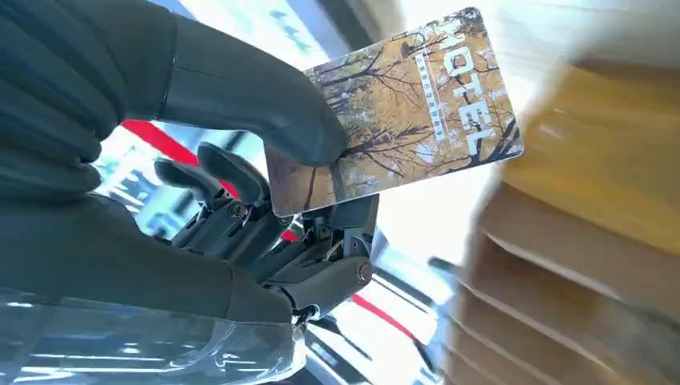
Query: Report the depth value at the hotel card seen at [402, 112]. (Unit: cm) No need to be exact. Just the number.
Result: 11
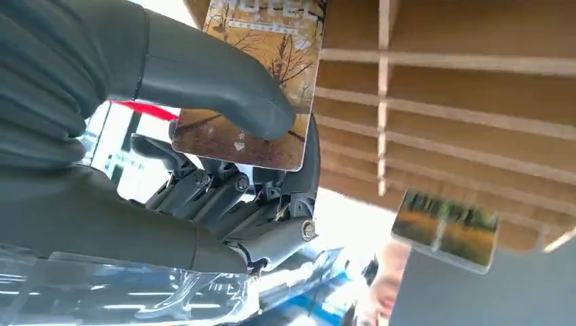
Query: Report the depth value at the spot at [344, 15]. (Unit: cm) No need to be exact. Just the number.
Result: 13
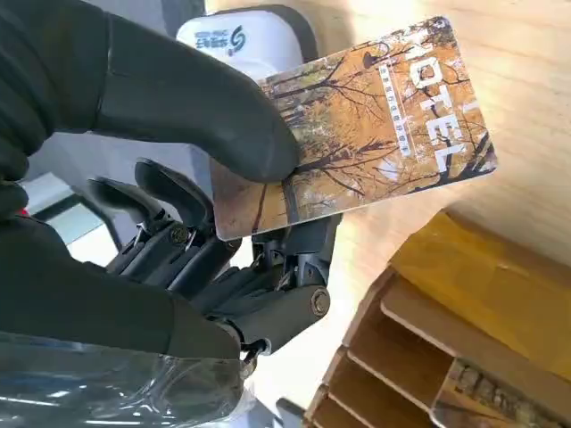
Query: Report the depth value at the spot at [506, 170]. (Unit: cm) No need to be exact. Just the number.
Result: 17
